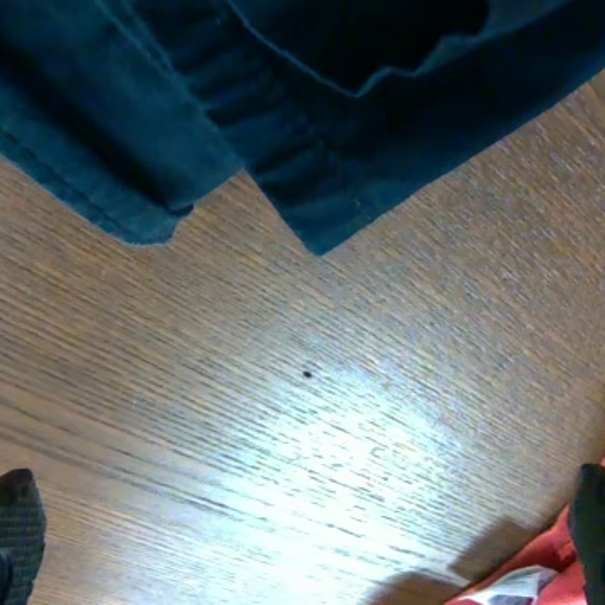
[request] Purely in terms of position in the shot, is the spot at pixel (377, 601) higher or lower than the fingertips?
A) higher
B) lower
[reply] B
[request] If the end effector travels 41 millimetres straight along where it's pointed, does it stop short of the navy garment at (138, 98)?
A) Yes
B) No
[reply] B
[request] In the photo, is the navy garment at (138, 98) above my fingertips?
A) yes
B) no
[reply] A
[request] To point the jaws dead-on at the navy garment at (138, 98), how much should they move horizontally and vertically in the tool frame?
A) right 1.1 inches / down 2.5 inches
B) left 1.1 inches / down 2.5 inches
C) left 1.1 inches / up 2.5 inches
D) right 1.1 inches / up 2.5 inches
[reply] C
